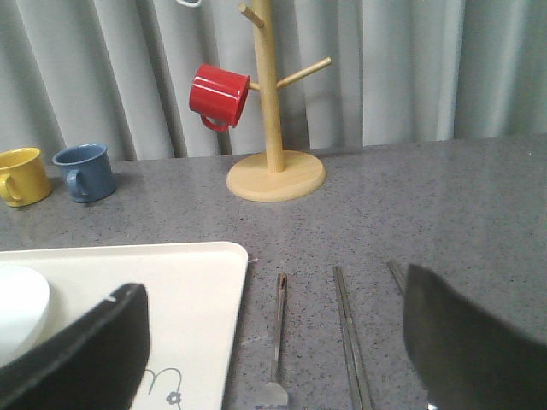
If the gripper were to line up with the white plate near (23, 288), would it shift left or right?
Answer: Going by the photo, left.
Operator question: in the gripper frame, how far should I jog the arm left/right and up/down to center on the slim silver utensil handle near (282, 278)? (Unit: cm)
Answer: Move the gripper 0.7 cm right and 15.9 cm down.
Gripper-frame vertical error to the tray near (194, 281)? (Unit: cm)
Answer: The up/down offset of the tray near (194, 281) from the tool axis, in gripper coordinates, is 16.8 cm down.
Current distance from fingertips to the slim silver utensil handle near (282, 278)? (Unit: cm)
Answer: Distance is 31.7 cm.
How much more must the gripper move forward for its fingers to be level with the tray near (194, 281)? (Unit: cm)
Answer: Still 28.2 cm.
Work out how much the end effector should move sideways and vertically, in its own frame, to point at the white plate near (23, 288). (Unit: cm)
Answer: The in-plane displacement from the gripper axis to the white plate near (23, 288) amounts to 26.3 cm left and 17.6 cm down.
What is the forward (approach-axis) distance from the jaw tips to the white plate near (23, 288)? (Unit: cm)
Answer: 28.1 cm more.
